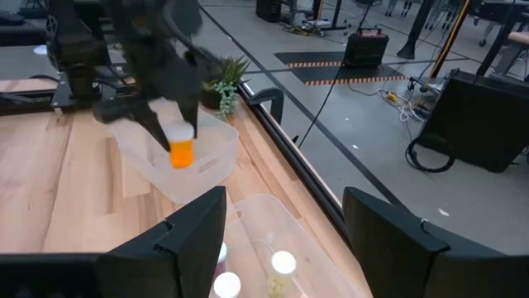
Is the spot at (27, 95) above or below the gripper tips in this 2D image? Above.
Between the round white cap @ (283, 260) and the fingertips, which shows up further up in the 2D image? The fingertips.
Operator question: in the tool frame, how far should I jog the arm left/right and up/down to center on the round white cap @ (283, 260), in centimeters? 1.3 cm right, 16.0 cm down.
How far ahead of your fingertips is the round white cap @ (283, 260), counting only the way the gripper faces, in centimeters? 13.7 cm forward.
